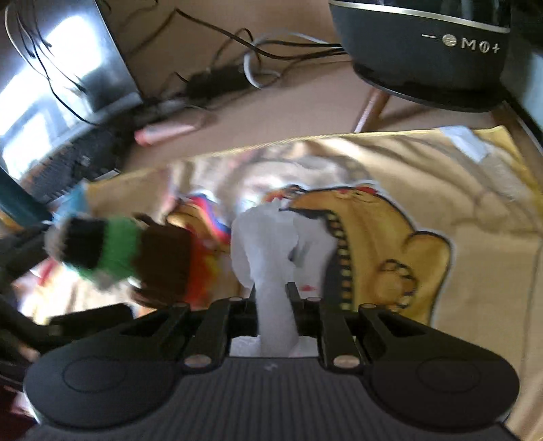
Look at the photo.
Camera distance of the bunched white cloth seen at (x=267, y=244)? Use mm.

It's about 136 mm away.

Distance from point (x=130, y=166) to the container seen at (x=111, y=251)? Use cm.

29.4 cm

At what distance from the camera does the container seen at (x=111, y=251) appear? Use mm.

Around 129 mm.

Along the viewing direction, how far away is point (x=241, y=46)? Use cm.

About 35.9 cm from the camera.

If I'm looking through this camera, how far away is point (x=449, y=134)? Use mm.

Maybe 211 mm.

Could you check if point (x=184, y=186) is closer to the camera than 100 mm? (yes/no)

no

